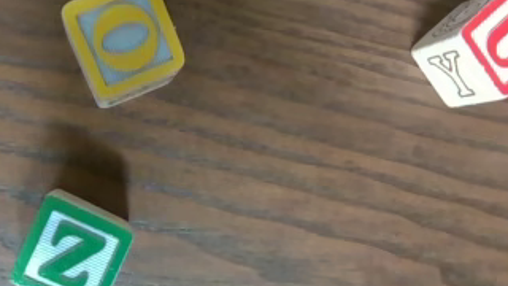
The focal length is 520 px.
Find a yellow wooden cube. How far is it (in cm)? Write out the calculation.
Location: (119, 29)
Opposite edges: (78, 58), (171, 22)
Span in the image = √((171 − 78)² + (58 − 22)²) = 100 px
Physical span ≈ 3.0 cm
Distance from the camera = focal length × physical span ÷ span in the image = 520 × 3.0 ÷ 100 = 15.6 cm
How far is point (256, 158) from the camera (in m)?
0.197
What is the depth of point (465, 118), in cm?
21.2
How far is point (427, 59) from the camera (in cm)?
19.8
